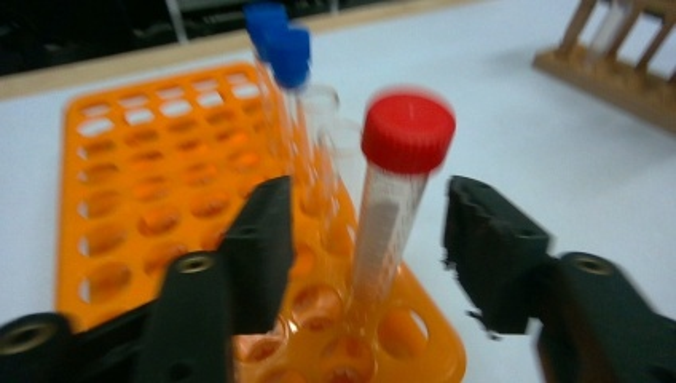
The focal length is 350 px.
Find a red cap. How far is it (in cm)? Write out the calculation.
Pixel: (408, 125)
Edges: (365, 120), (450, 141)
Size in pixels = √((450 − 365)² + (141 − 120)²) = 88 px
Physical size ≈ 1.9 cm
Depth = focal length × physical size ÷ size in pixels = 350 × 1.9 ÷ 88 = 7.6 cm
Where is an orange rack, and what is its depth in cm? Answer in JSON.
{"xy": [168, 155], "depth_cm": 18.4}
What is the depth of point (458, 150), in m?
0.27
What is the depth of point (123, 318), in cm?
6.6
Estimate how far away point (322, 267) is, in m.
0.14
